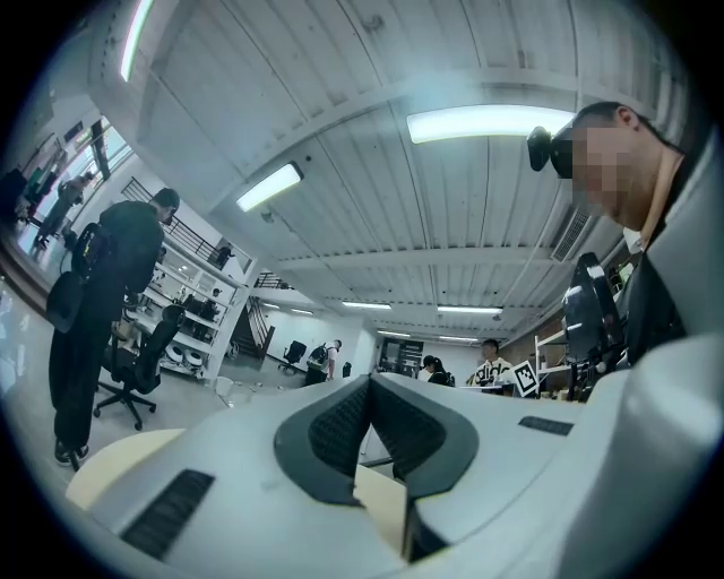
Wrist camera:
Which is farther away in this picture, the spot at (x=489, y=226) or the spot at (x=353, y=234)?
the spot at (x=353, y=234)
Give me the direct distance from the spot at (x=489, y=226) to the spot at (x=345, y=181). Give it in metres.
roughly 1.71 metres
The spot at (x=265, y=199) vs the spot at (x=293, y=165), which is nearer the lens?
the spot at (x=293, y=165)
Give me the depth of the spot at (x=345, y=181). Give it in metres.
roughly 1.65 metres
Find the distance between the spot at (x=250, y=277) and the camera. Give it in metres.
roughly 3.15 metres
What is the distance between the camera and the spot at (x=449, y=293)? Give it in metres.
roughly 3.27 metres
